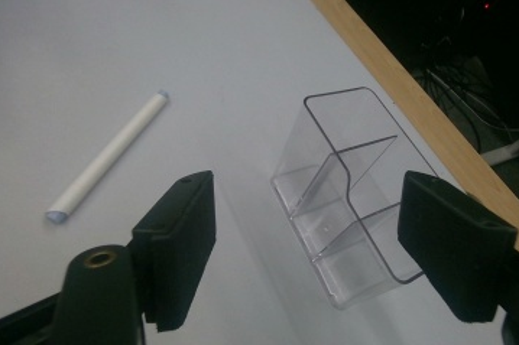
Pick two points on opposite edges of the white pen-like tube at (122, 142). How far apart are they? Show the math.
Physical span ≈ 14.5 cm
Edge pixels: (50, 220), (167, 94)
Apparent span = √((167 - 50)² + (220 - 94)²) = 172 px
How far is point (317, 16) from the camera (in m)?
0.47
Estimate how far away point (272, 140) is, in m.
0.31
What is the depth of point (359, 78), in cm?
40.6
